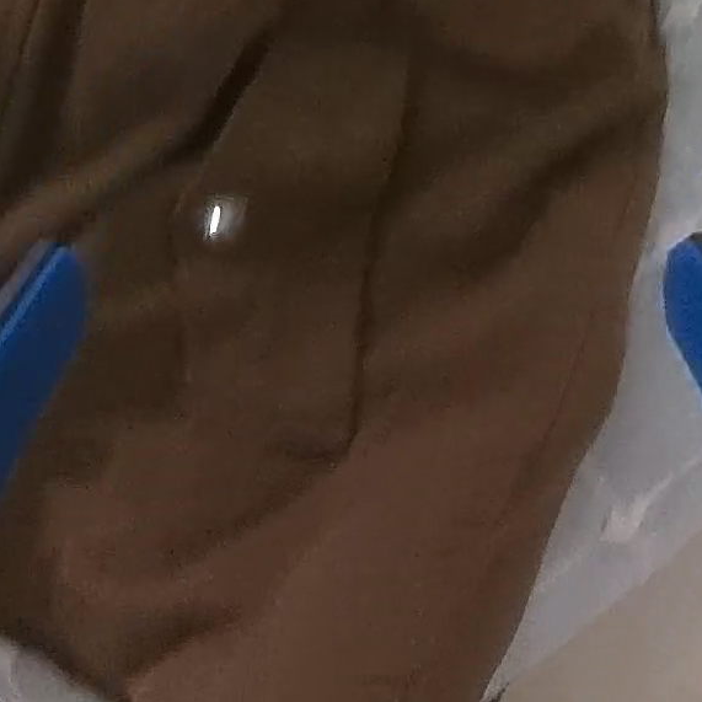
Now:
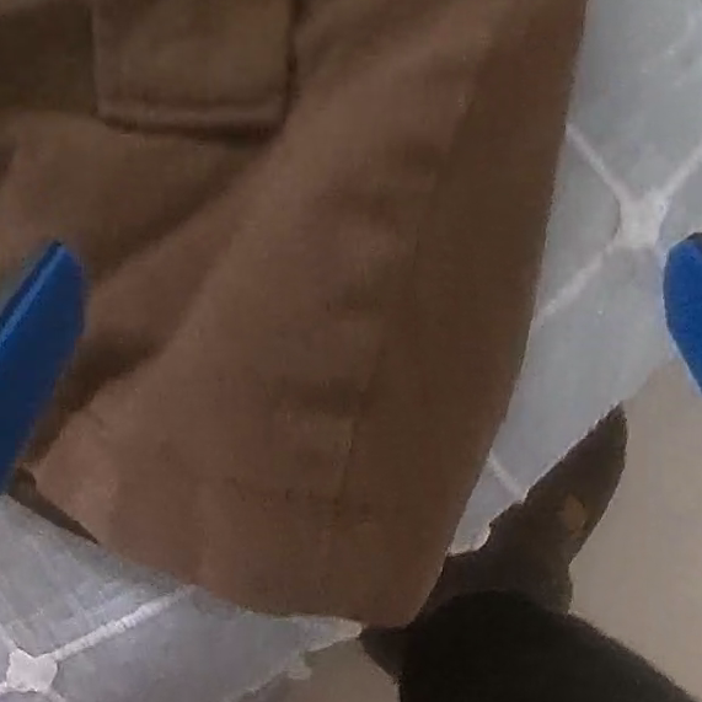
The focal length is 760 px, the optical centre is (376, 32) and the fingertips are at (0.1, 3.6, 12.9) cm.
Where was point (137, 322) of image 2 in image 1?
[224, 600]
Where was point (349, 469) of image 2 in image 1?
out of view
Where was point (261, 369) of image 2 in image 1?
[330, 649]
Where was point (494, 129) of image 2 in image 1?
[529, 493]
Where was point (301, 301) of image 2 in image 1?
[366, 605]
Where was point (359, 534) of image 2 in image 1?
out of view
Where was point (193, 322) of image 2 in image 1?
[274, 610]
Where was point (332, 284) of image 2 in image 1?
[392, 599]
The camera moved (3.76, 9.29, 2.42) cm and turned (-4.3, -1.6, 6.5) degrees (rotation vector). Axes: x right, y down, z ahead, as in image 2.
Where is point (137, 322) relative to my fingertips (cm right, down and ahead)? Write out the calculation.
In image 1: (224, 600)
Lens distortion: too large to triangulate
Depth ≈ 18.0 cm
Right of the camera ≈ -6.2 cm
Down from the camera ≈ 7.5 cm
Offset = (right, down, depth) - fingertips = (-6.2, 7.5, 18.0) - (0.1, 3.6, 12.9) = (-6.3, 3.9, 5.1) cm
Would the fingertips close on that exact spot? no
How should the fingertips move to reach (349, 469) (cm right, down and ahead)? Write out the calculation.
In image 1: out of view, so can't triangulate
Depth ≈ 14.3 cm
Right of the camera ≈ -0.6 cm
Down from the camera ≈ 9.3 cm
Offset = (right, down, depth) - fingertips = (-0.6, 9.3, 14.3) - (0.1, 3.6, 12.9) = (-0.7, 5.7, 1.4) cm
Would the fingertips close on that exact spot? no
